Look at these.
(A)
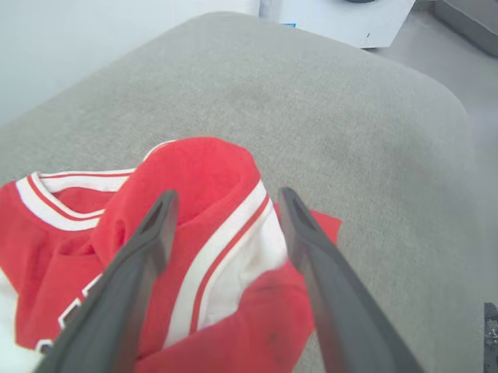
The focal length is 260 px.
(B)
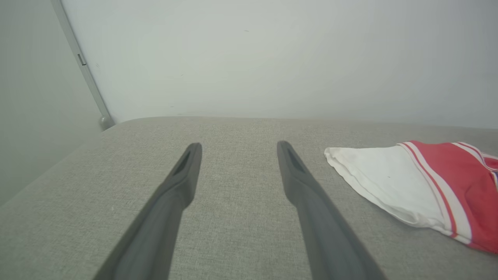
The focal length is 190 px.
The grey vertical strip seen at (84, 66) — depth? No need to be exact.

61 cm

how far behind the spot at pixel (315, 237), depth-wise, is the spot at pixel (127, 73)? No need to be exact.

56 cm

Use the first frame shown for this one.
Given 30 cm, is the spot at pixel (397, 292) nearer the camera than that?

yes

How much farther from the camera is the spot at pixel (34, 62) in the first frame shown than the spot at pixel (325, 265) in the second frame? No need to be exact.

34 cm

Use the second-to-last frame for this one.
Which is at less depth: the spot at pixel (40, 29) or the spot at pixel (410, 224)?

the spot at pixel (410, 224)

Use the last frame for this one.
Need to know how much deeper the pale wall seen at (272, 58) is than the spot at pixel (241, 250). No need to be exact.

36 cm

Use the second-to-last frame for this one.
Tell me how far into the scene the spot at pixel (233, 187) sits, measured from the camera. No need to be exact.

16 cm

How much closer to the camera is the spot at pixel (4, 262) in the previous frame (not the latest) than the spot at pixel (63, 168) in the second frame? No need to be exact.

15 cm

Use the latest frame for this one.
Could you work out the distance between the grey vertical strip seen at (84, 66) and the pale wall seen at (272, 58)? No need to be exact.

62 cm

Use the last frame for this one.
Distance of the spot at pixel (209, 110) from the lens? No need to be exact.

65 cm

